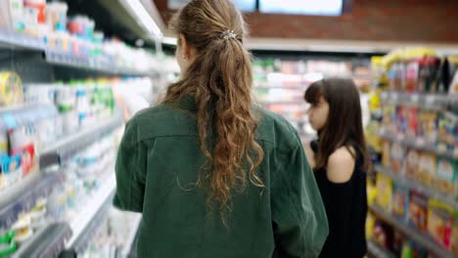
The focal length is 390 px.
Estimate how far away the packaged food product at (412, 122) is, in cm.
311.1
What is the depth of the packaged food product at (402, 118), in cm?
326.0
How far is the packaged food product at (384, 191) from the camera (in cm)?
353.4
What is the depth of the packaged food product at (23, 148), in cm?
115.0
